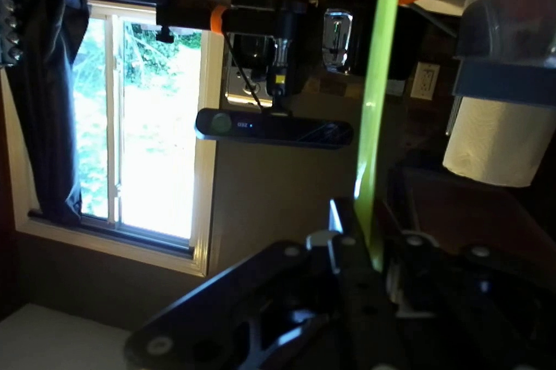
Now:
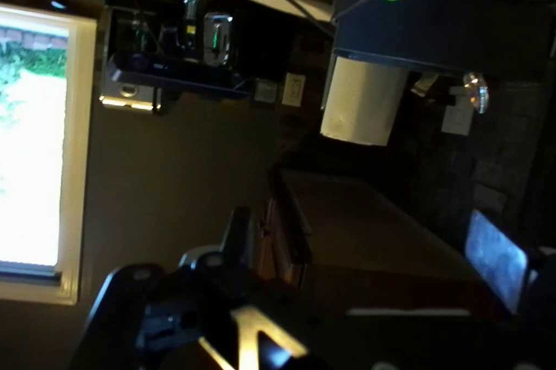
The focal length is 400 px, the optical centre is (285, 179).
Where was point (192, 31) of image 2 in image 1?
[282, 80]
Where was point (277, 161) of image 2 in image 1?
[401, 159]
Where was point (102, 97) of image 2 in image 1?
[227, 94]
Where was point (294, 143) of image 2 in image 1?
[423, 139]
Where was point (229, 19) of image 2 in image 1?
[350, 17]
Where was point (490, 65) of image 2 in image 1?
out of view
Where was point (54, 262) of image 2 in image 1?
[188, 238]
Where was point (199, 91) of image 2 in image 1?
[290, 144]
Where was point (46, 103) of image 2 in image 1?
[184, 95]
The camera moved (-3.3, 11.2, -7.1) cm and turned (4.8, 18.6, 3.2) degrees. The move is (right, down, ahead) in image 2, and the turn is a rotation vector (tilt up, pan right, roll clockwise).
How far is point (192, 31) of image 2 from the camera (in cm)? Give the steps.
In image 1: (282, 80)
Lens distortion: small
With the camera's turn undone = (282, 80) rotated by (-4.8, -18.6, -3.2) degrees = (143, 115)
Shift in y = 115 - 31 = 84 px
Pixels from centre = 115 - 179 = -64 px
Depth = (focal length * move down - pixels from centre * move ahead) / shift = (400 * 11.2 - (-64) * (-7.1)) / 84 = (4480 - 454.4) / 84 = 4025.6 / 84 = 47.9 cm
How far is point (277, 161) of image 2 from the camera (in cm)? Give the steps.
In image 1: (401, 159)
Lens distortion: small
With the camera's turn undone = (401, 159) rotated by (-4.8, -18.6, -3.2) degrees = (268, 190)
Shift in y = 190 - 161 = 29 px
Pixels from centre = 190 - 179 = 11 px
Depth = (focal length * move down - pixels from centre * move ahead) / shift = (400 * 11.2 - 11 * (-7.1)) / 29 = (4480 - (-78.1)) / 29 = 4558.1 / 29 = 157.2 cm
